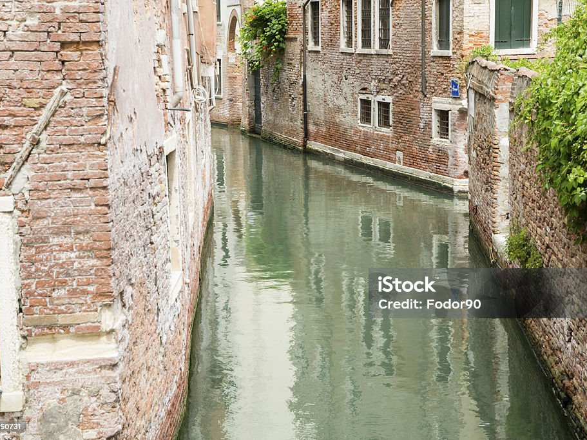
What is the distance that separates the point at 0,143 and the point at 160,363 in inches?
85.9

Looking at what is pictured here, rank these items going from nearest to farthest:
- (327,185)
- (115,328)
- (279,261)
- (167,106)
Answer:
(115,328) → (167,106) → (279,261) → (327,185)

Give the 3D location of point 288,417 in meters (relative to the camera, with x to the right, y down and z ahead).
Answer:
(-0.04, 1.58, 7.44)

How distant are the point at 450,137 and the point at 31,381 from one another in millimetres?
14258

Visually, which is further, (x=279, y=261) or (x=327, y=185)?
(x=327, y=185)

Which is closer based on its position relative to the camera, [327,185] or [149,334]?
[149,334]

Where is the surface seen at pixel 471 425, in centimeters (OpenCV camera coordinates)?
(138, 159, 719)

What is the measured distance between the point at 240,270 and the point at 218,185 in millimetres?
7642

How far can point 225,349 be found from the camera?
30.1ft

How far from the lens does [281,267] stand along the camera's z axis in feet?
40.9

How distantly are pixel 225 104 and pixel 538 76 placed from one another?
84.6ft

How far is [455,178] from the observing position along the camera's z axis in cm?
1778

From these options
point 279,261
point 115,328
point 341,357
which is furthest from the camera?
point 279,261

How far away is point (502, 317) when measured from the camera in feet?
32.5

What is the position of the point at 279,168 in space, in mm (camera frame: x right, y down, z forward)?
(-325, -1240, 22349)

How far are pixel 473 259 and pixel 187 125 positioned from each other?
14.6 ft

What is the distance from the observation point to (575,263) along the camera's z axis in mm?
7151

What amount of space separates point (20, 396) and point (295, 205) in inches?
492

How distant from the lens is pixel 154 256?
614 cm

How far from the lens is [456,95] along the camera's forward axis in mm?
17731

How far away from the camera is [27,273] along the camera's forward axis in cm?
459

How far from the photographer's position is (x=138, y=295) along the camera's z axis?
542 cm

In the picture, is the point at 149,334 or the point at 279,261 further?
the point at 279,261
